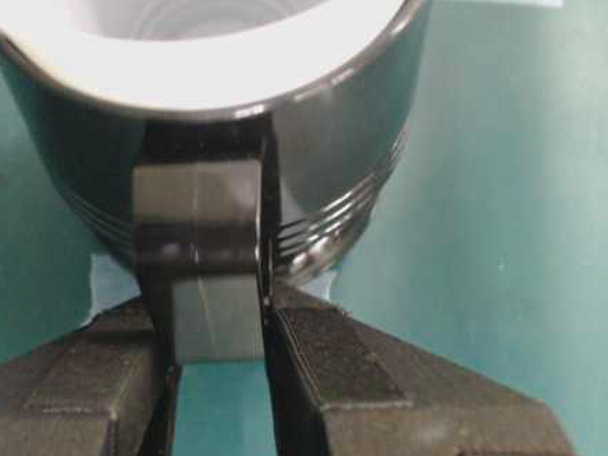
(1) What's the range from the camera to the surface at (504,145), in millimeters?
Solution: 205 millimeters.
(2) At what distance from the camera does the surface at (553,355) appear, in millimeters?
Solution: About 190 millimeters from the camera.
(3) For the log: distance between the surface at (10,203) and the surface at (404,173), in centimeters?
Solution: Roughly 8.7 centimeters.
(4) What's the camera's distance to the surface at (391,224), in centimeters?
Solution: Maybe 19.6 centimeters.
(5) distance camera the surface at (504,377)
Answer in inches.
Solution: I'd say 7.4 inches.
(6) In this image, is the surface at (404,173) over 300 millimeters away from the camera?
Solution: No.
